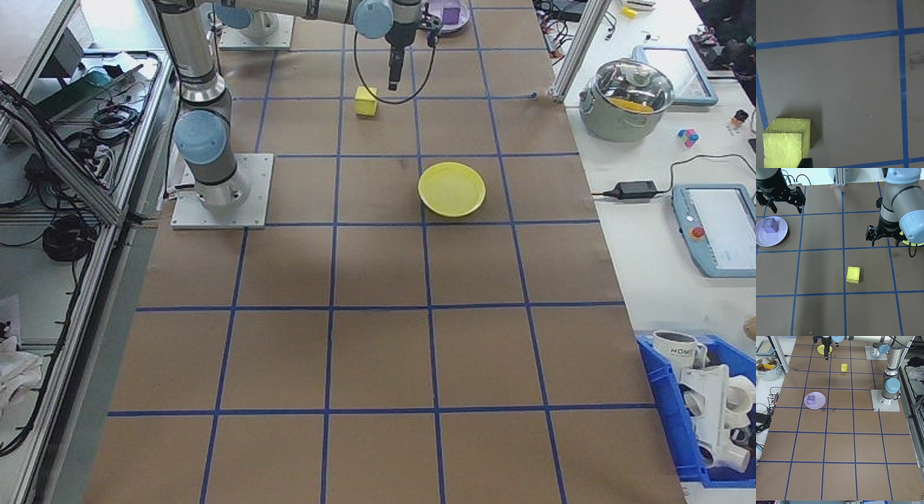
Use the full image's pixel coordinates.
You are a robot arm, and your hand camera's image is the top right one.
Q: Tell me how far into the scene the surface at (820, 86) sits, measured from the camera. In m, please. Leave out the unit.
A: 0.343
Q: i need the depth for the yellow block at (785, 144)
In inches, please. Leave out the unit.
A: 12.0
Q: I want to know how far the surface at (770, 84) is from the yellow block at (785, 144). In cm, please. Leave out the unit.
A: 10.3
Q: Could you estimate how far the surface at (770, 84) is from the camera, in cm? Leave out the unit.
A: 34.6
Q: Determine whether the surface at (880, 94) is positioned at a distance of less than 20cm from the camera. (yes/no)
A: No.
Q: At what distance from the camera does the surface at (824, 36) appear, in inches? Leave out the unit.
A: 12.7
